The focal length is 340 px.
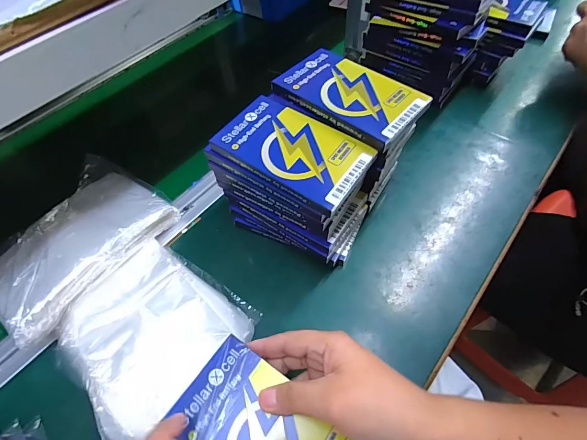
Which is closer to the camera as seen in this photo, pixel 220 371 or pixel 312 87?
pixel 220 371

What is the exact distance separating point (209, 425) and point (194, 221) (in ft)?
0.76

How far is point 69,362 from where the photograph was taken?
306 mm

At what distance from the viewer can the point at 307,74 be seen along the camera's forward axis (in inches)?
13.28

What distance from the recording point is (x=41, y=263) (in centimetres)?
33.5

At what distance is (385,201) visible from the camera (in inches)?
16.09

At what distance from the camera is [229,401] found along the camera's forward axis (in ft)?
0.82

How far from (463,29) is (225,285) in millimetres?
400

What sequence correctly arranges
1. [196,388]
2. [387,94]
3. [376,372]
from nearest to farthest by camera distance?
1. [376,372]
2. [196,388]
3. [387,94]

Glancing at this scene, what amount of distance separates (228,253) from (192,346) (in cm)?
11.0

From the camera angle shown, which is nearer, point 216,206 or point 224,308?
point 224,308

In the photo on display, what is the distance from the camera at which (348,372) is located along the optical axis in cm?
22.6

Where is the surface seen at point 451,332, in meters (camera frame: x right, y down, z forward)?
(0.148, 0.105, 0.317)

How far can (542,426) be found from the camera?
0.23m

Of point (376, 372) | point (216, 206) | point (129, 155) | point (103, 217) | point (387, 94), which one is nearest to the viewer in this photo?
point (376, 372)

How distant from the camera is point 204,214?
413 millimetres

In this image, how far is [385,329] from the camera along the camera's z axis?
32.7 cm

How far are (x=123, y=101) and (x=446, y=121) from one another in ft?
1.84

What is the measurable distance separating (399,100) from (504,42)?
25.7cm

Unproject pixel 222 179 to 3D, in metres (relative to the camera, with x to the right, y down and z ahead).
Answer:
(-0.072, -0.041, 0.344)

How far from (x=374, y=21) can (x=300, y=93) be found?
212mm

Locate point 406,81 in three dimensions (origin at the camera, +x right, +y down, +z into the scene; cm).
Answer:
(16.3, -20.0, 49.0)

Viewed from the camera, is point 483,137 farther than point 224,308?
Yes
